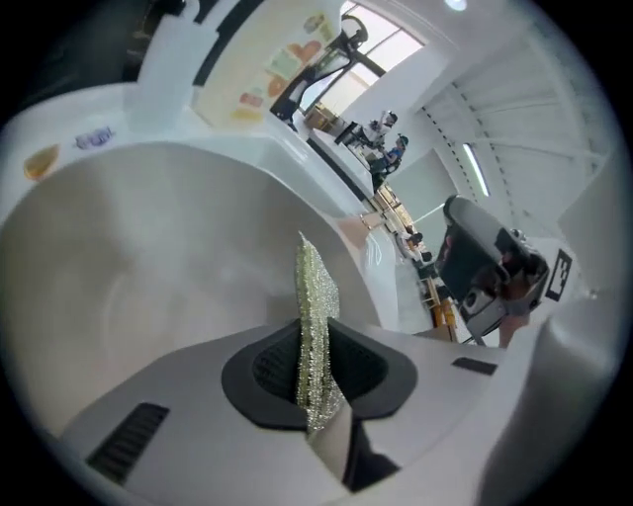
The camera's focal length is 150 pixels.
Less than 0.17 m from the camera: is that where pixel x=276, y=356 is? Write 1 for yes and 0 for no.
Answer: 1
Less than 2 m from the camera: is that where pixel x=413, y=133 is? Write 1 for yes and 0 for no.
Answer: 0
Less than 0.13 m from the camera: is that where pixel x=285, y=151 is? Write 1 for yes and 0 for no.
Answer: 0
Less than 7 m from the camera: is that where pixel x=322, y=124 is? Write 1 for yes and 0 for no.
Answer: 1
